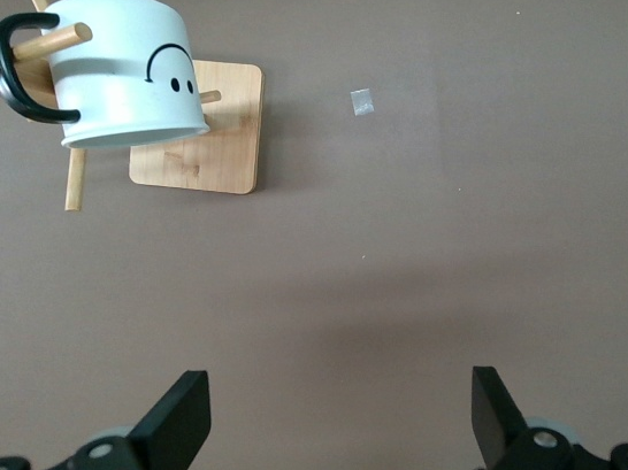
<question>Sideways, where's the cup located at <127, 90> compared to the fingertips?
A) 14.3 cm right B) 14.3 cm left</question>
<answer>B) 14.3 cm left</answer>
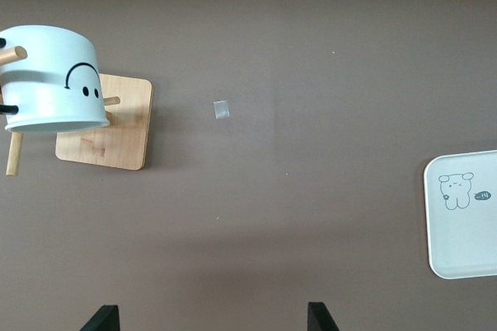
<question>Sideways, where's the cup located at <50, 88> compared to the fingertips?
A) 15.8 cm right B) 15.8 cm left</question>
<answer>B) 15.8 cm left</answer>
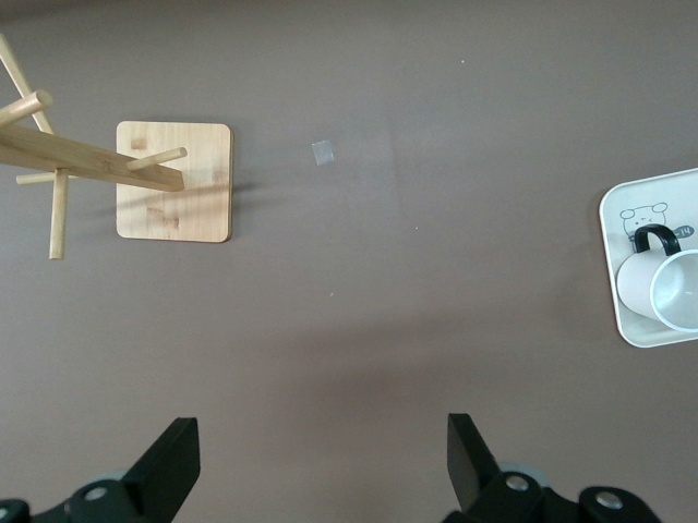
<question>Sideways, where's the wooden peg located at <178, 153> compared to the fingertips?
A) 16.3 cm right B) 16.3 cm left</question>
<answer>B) 16.3 cm left</answer>
